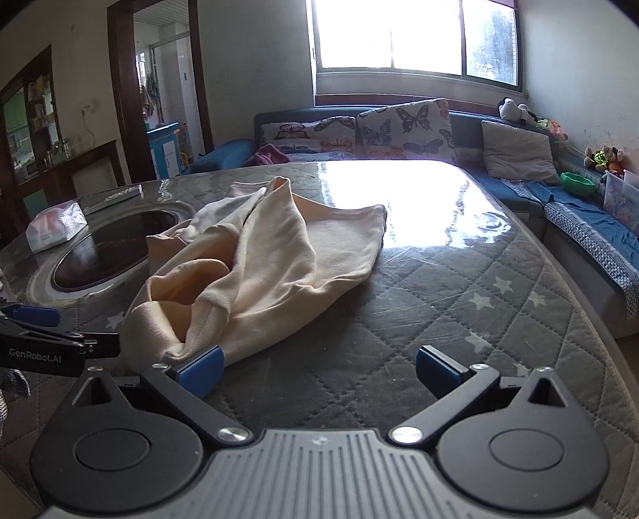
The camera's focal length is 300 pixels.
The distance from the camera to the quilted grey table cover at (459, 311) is 218 mm.
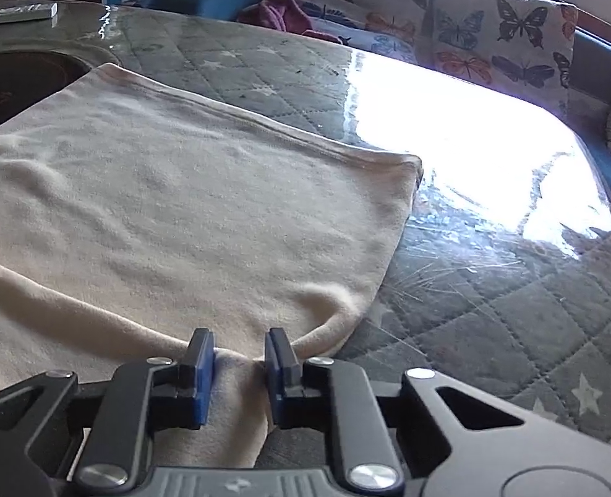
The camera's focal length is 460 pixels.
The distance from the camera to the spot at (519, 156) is 394 mm.
